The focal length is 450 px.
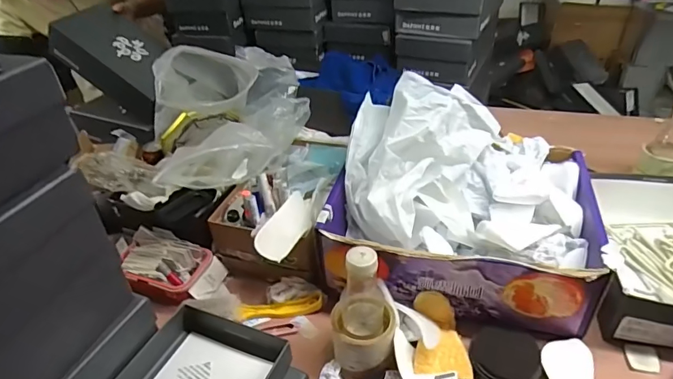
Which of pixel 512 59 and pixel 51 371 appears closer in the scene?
pixel 51 371

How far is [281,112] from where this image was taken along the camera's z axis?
0.89 m

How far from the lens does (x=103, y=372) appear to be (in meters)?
0.50

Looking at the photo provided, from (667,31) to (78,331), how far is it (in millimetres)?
2713

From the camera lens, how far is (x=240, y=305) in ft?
2.40

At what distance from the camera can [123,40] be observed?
1121 mm

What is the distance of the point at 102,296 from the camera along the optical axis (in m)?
0.50

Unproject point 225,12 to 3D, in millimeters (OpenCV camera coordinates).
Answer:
(-249, -398, 1021)

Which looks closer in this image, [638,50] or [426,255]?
[426,255]

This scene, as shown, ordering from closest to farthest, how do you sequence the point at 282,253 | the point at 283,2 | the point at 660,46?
the point at 282,253 < the point at 283,2 < the point at 660,46

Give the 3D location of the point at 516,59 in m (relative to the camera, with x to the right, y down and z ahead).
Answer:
(0.993, -0.716, 2.498)

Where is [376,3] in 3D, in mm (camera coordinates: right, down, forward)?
(92, -424, 1031)

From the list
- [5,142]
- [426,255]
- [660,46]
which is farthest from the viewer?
[660,46]

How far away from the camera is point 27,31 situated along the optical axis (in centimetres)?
141.6

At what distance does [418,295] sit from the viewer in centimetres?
68.4

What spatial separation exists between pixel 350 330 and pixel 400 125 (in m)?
0.32

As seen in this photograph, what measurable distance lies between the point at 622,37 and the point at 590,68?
0.698ft

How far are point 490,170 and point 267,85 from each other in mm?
488

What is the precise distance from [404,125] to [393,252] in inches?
8.14

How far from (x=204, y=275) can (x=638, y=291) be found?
0.70 meters

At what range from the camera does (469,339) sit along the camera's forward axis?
2.156 feet

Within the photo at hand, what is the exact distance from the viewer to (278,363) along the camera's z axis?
51.9 centimetres
